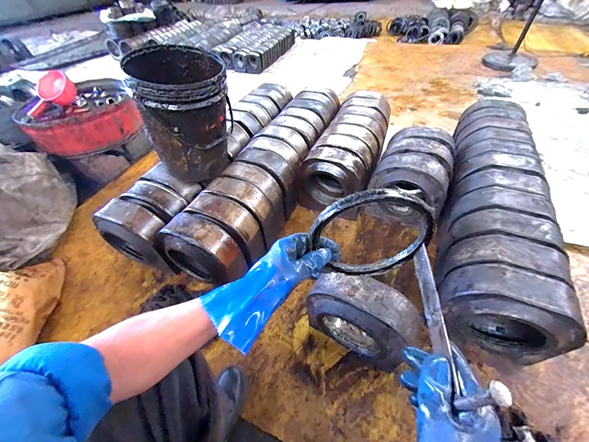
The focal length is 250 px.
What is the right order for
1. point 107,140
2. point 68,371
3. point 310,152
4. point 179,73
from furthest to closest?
point 107,140
point 310,152
point 179,73
point 68,371

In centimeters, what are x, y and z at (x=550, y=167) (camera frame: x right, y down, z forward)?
(133.6, -27.9, 132.2)

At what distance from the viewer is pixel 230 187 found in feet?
3.06

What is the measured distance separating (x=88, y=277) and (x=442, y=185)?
1382 mm

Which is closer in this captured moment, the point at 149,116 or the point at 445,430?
the point at 445,430

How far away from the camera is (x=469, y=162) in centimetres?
99.6

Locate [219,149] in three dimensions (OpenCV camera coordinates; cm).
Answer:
(-27.3, -26.2, 92.7)

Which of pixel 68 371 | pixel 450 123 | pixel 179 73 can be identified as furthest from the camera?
pixel 450 123

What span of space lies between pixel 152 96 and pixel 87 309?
77.3 centimetres

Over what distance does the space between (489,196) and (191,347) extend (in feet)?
3.06

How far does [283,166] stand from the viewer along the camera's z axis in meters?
1.06

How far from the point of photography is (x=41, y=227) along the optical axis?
1.01m

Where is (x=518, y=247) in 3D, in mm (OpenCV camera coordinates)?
(598, 71, 675)

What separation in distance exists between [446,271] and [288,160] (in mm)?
713

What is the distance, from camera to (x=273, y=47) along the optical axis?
2.44 metres

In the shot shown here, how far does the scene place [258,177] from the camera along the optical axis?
964 millimetres

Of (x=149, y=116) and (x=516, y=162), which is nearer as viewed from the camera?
(x=149, y=116)

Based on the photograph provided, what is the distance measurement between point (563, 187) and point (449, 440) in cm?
157.5

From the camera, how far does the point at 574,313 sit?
562 millimetres

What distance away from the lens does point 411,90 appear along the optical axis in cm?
200.4

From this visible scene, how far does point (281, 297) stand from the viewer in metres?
0.39

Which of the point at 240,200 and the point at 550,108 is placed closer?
the point at 240,200

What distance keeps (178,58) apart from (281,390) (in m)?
1.10
